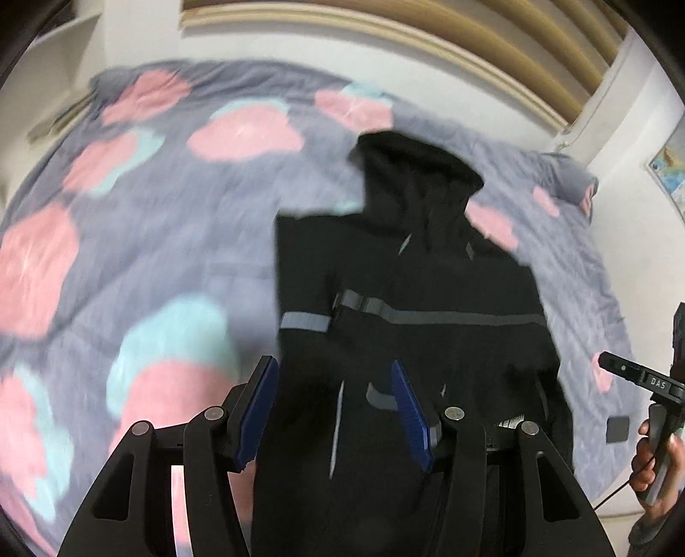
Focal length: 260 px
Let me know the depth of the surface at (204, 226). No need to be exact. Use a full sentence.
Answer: The surface at (204, 226) has a depth from the camera of 33 cm.
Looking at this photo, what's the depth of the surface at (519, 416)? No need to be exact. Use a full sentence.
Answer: The estimated depth of the surface at (519, 416) from the camera is 30 cm.
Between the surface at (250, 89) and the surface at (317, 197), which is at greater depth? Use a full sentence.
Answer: In terms of distance to the camera, between the surface at (250, 89) and the surface at (317, 197) the larger belongs to the surface at (250, 89).
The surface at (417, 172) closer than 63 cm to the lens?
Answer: yes
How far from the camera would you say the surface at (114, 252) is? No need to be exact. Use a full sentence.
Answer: Measured from the camera, the surface at (114, 252) is 28 cm away.
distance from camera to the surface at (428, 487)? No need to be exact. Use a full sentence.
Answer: Along the camera's viewing axis, the surface at (428, 487) is 23 cm out.
